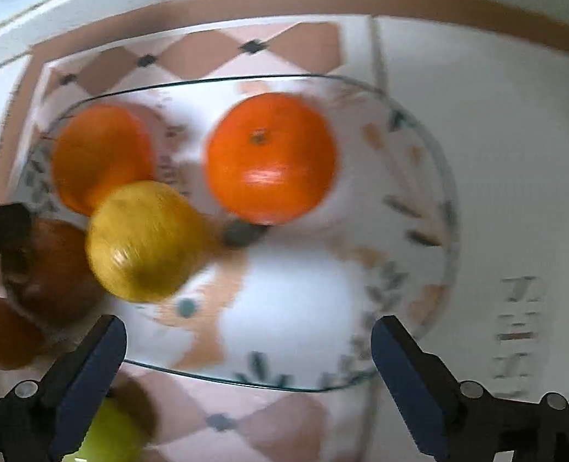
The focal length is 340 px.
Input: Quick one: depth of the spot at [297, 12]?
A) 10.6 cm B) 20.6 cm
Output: B
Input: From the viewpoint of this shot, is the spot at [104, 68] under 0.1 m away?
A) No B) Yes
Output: A
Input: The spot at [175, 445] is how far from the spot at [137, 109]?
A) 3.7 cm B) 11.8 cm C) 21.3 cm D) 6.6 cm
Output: C
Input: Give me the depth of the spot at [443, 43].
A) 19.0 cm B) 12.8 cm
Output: A
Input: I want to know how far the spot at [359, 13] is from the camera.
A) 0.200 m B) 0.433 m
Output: A
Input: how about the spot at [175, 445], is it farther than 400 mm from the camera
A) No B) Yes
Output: A
